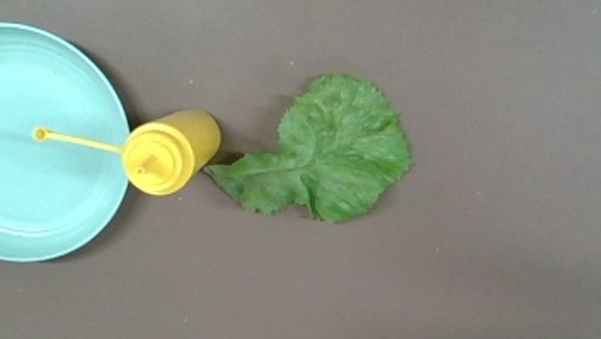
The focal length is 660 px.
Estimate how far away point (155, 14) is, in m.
0.545
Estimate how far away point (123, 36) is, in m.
0.549
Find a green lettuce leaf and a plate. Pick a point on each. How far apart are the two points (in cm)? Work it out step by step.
Green lettuce leaf: at (341, 155), depth ≈ 55.5 cm
Plate: at (16, 198), depth ≈ 57.2 cm
Difference across the image ≈ 28.5 cm
Depth difference = 57.2 − 55.5 = 1.7 cm
Total distance = √(difference across the image² + depth difference²) = √(28.5² + 1.7²) = 28.6 cm
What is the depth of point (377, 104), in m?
0.550
